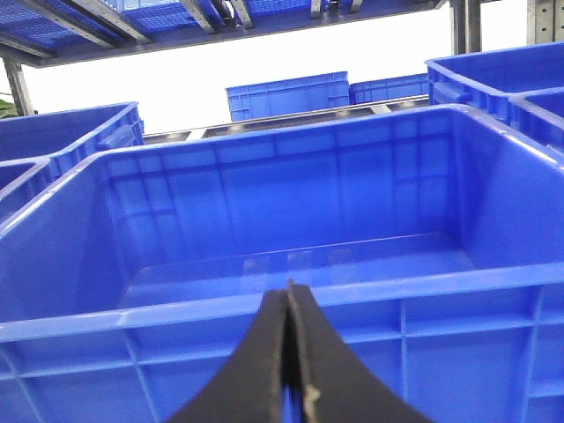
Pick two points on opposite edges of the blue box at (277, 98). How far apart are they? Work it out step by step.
Real size ≈ 42.6 cm
Endpoints: (229, 105), (348, 88)
Apparent size = √((348 - 229)² + (105 - 88)²) = 120 px
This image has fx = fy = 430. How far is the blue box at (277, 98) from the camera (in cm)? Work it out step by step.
Depth = focal length × real size / apparent size = 430 × 42.6 / 120 = 152.7 cm
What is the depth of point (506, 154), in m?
0.38
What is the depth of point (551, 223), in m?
0.32
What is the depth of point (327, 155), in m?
0.50
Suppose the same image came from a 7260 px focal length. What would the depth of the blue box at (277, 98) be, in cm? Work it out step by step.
Depth = focal length × real size / apparent size = 7260 × 42.6 / 120 = 2577.3 cm
